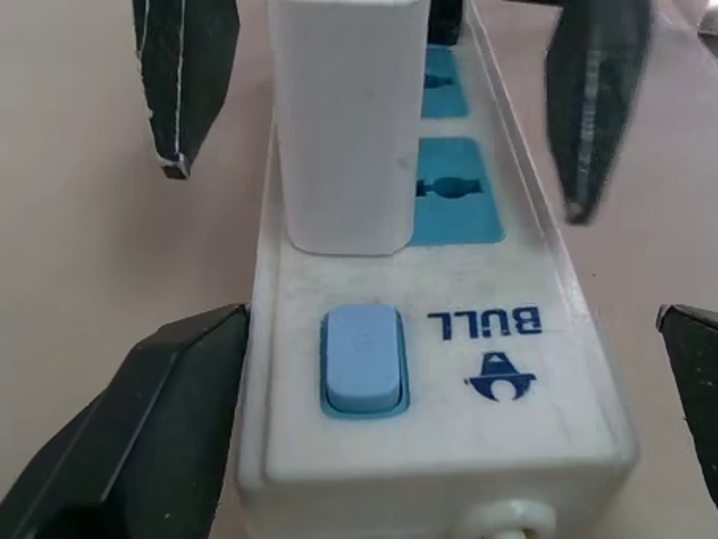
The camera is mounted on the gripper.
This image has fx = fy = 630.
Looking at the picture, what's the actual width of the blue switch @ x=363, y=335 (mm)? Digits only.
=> 13
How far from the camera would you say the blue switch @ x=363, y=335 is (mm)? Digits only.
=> 99
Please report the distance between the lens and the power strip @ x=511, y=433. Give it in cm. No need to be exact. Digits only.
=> 9
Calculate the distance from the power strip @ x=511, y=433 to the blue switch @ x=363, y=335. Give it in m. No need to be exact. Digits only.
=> 0.03
